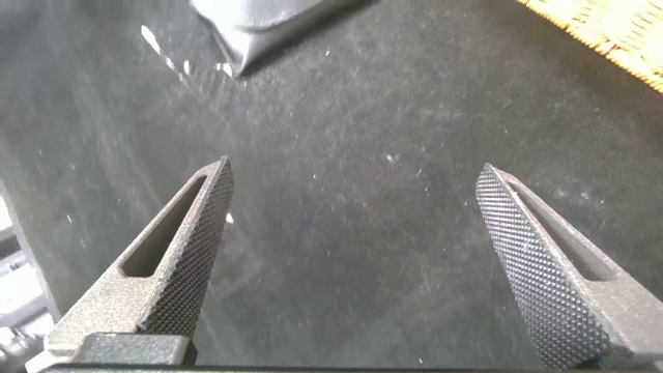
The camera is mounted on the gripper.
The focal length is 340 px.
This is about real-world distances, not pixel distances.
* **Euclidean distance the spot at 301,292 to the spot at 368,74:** 17.2 cm
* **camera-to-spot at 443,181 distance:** 22.8 cm
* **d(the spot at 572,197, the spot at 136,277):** 23.1 cm
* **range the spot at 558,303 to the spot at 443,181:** 15.0 cm
